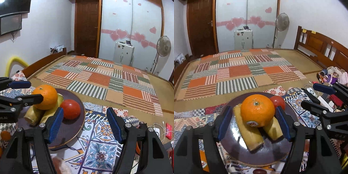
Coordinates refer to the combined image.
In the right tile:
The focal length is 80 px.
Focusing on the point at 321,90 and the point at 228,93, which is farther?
the point at 228,93

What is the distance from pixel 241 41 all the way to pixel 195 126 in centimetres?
160.1

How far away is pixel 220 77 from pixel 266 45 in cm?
180.2

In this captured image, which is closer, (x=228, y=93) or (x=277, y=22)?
(x=228, y=93)

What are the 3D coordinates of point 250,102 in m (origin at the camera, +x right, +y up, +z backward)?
(-0.017, -0.026, -0.136)

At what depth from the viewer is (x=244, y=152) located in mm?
128

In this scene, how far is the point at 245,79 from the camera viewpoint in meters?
0.613

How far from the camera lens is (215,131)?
0.063 meters

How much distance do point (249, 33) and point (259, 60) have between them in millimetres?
882

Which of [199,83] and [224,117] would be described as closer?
[224,117]

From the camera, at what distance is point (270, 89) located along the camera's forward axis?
56.2 centimetres

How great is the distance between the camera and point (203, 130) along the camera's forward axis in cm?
5.8

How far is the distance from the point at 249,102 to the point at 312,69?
1.076 m

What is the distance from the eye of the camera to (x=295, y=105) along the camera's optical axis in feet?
0.810

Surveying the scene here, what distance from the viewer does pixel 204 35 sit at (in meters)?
1.576

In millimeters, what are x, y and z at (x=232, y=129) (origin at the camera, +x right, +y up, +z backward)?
(-66, -99, -166)

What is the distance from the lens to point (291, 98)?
267 mm
